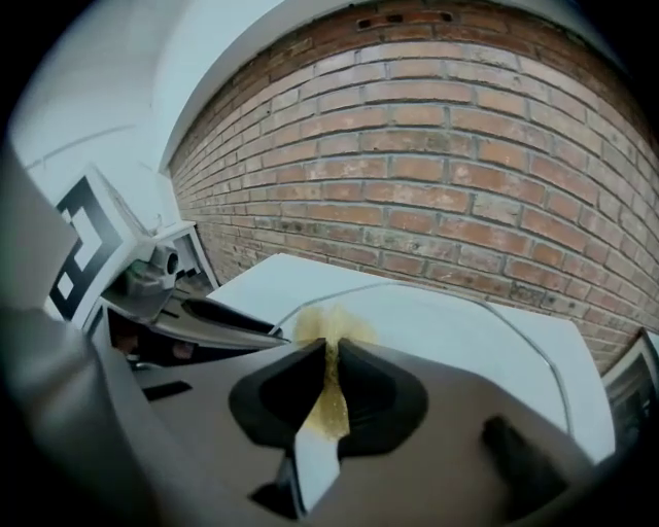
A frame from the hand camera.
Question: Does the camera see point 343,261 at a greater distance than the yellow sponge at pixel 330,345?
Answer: yes

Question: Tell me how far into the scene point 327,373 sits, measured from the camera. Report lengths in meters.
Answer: Estimated at 0.103 m.

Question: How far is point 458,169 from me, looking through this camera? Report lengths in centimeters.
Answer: 23.7 cm, roughly.

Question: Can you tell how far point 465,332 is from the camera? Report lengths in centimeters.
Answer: Roughly 18.4 cm.

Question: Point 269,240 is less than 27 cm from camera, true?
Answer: no

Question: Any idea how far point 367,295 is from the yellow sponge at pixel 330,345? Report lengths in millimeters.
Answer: About 183 mm apart.

